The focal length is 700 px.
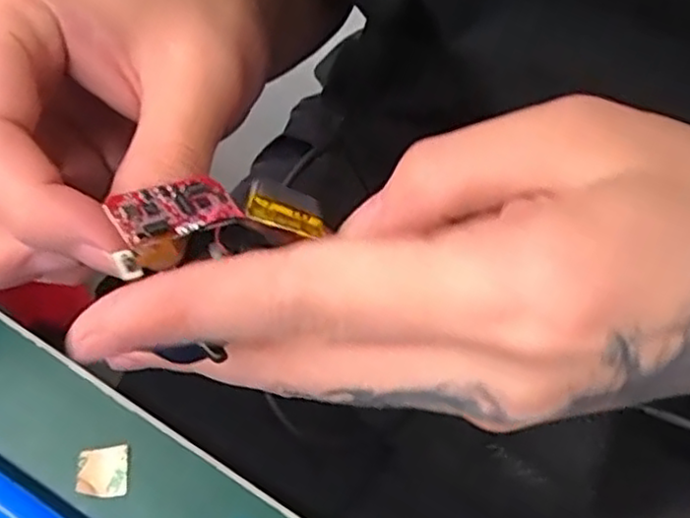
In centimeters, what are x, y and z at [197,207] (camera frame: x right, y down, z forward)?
(-3.4, -1.2, 16.4)

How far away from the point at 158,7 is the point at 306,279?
103 millimetres

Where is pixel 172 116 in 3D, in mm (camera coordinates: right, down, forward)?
(-43, -35, 174)

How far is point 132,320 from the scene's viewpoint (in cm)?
12.8

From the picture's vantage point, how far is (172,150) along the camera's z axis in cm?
17.2

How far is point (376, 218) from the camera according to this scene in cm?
16.8

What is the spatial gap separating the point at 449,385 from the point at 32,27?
127 millimetres

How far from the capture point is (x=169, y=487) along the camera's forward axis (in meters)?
0.21

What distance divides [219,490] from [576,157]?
0.471ft

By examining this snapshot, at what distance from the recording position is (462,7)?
0.904ft

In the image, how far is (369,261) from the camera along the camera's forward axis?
125 millimetres

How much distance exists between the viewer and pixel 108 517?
8.28 inches

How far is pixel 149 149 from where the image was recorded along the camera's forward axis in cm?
17.3

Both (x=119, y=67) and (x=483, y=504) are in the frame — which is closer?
(x=119, y=67)

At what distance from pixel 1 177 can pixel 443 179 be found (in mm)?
96

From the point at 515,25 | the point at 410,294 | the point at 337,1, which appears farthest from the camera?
the point at 337,1

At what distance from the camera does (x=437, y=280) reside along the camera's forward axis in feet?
0.40

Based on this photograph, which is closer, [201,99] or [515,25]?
[201,99]

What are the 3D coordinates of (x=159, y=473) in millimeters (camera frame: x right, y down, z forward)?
(-57, 66, 218)

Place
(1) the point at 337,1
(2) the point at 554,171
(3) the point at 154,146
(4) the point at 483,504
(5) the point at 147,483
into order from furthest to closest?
(4) the point at 483,504, (1) the point at 337,1, (5) the point at 147,483, (3) the point at 154,146, (2) the point at 554,171

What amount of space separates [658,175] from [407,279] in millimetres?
55

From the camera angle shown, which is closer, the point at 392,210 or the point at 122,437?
the point at 392,210

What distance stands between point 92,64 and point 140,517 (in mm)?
131
